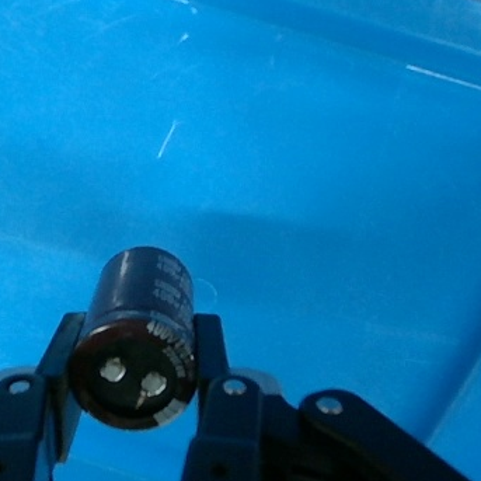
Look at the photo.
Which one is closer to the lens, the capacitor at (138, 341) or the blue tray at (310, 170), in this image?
capacitor
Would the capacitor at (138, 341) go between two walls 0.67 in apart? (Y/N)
N
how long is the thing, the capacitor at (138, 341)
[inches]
2.0
